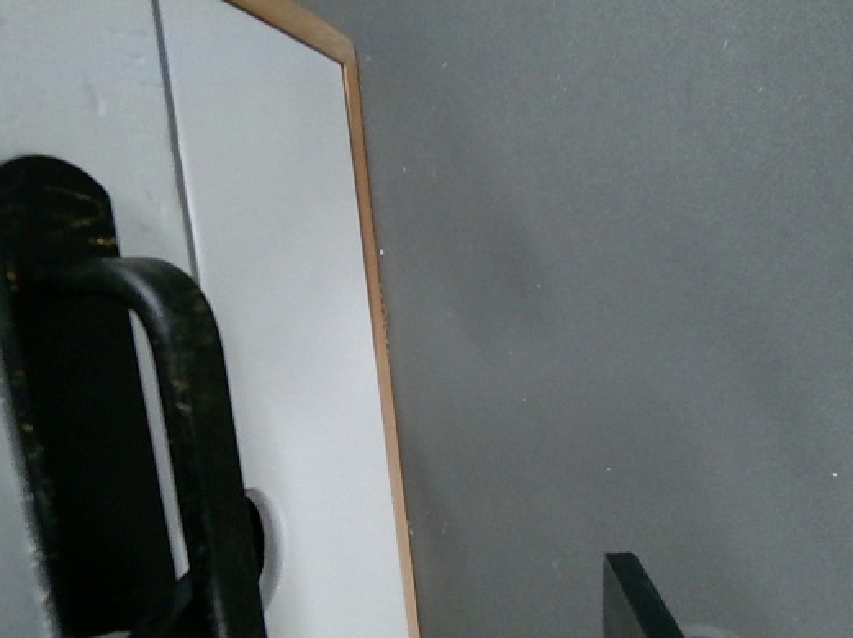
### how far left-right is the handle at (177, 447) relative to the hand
4.3 cm left or so.

